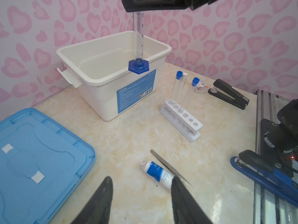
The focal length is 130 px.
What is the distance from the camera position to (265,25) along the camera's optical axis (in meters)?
0.53

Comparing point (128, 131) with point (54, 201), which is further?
point (128, 131)

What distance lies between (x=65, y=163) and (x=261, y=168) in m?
0.50

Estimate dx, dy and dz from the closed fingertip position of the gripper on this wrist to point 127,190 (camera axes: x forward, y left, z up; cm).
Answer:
(20.6, 4.7, -12.8)

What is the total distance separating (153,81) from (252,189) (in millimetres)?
413

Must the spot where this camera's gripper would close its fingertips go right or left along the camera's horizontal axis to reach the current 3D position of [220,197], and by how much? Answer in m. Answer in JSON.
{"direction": "right", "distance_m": 0.178}

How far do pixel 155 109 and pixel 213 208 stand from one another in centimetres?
31.2

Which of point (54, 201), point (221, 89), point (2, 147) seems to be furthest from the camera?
point (221, 89)

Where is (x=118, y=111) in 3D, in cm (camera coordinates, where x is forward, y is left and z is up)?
(42.3, 10.9, 0.1)

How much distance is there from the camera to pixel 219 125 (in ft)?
1.54

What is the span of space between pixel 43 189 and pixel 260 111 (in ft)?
2.50

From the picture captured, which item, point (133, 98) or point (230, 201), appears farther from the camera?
point (133, 98)

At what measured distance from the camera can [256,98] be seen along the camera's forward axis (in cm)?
60.1

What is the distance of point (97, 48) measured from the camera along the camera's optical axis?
46.3 centimetres

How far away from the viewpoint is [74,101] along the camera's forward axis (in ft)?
1.55

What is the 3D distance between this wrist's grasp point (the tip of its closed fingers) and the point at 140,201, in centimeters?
24.3

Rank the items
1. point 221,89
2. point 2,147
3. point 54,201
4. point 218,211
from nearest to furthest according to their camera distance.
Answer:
point 54,201
point 218,211
point 2,147
point 221,89

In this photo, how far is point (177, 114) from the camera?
1.366 feet

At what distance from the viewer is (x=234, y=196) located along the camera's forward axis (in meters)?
0.32

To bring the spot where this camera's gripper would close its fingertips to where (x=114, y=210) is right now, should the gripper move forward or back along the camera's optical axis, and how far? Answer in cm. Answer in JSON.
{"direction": "forward", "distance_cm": 17.9}

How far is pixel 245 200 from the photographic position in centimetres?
32.1

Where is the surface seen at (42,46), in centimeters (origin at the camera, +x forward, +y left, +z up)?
(41.4, 37.8, 21.8)

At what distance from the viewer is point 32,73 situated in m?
0.42

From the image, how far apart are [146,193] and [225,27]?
0.71 m

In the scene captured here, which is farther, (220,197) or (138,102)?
(138,102)

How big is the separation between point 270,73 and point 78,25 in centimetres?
85.7

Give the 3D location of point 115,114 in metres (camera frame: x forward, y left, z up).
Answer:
(0.424, 0.116, -0.008)
